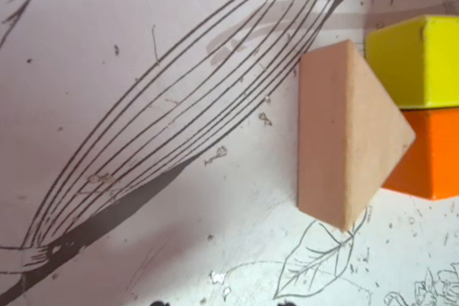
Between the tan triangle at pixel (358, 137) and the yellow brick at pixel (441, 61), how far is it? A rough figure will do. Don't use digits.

forty-two millimetres

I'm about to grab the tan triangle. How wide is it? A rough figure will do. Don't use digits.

thirty-nine millimetres

